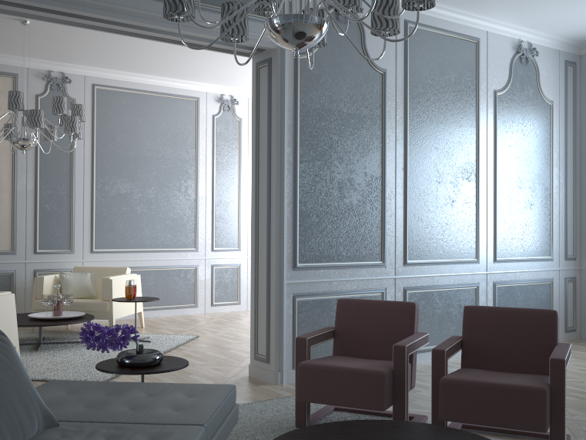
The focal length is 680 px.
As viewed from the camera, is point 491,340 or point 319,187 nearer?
point 491,340

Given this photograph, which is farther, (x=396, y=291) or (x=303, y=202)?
(x=396, y=291)

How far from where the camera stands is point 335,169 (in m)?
4.72

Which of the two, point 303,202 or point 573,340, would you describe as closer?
point 303,202

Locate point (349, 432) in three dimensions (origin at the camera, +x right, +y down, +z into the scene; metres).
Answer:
(0.22, 0.80, 2.58)

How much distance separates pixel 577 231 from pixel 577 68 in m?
1.53

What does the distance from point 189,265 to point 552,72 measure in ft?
14.7

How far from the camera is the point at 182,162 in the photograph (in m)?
8.05

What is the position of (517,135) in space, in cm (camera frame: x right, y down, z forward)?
(194, -73, 586)

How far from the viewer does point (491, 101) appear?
5.67m

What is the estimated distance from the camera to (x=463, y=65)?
5.47 meters

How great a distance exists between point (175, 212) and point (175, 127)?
990mm

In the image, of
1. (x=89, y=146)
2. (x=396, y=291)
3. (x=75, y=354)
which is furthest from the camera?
(x=89, y=146)

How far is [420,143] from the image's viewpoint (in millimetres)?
5190

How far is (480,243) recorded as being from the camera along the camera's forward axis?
557cm

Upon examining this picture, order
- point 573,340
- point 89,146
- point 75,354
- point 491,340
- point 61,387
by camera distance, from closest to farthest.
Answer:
point 61,387
point 491,340
point 75,354
point 573,340
point 89,146

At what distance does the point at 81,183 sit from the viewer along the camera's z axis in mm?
7365

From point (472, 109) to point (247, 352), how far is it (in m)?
2.70

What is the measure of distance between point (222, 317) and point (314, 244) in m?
3.46

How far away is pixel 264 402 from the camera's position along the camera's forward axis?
12.9 feet

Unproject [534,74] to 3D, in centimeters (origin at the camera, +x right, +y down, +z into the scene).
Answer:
(212, -128, 600)

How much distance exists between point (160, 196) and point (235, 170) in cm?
105

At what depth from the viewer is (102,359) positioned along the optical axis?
522 cm
